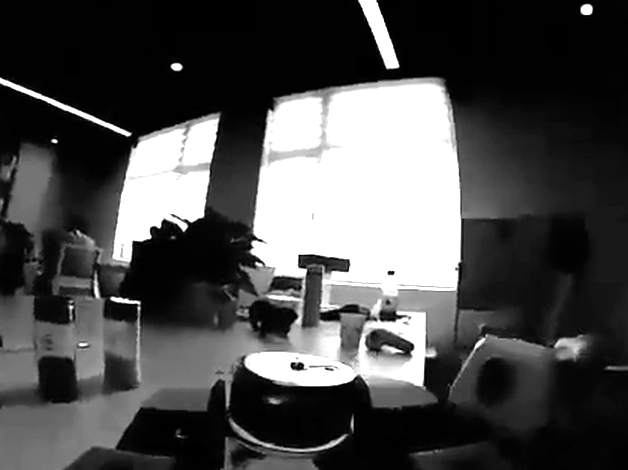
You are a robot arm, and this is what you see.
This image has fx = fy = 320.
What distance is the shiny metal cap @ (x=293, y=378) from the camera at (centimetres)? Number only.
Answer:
9.5
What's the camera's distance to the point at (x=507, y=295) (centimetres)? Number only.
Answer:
165.8
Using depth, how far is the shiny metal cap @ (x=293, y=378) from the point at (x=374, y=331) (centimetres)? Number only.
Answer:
73.1
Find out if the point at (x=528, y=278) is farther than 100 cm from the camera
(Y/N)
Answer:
Y
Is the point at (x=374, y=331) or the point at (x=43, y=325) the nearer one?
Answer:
point at (x=43, y=325)
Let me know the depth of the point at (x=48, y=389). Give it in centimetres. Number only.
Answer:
22.8
